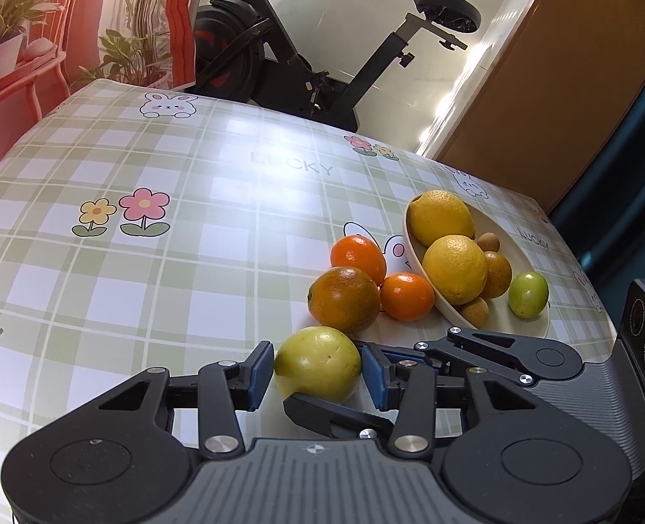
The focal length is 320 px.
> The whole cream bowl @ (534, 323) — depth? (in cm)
Roughly 27.4 centimetres from the viewpoint.
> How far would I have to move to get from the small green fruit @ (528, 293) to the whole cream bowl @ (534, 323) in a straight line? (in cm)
3.6 centimetres
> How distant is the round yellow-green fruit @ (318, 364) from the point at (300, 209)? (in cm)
About 16.7 centimetres apart.
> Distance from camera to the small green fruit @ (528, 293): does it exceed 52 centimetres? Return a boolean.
false
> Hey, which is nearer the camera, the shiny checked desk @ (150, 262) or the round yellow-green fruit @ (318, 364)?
The round yellow-green fruit is nearer.
